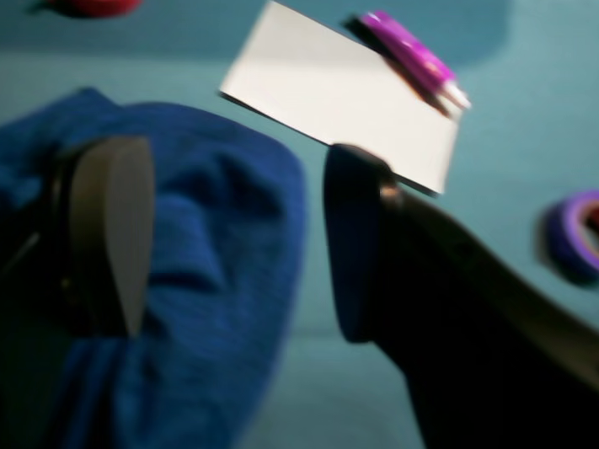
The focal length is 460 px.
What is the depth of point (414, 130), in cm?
26.7
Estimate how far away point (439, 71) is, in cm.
27.2
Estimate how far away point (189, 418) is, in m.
0.20
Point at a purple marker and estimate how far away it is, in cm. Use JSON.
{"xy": [410, 58], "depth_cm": 27.3}
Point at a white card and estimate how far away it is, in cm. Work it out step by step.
Location: (339, 107)
Opposite edges: (244, 47), (453, 145)
Size in pixels = sqrt((453 - 244)^2 + (145 - 47)^2) = 231 px
Physical size ≈ 13.3 cm
Distance from the camera = focal length * physical size / size in pixels = 460 * 13.3 / 231 = 26.5 cm
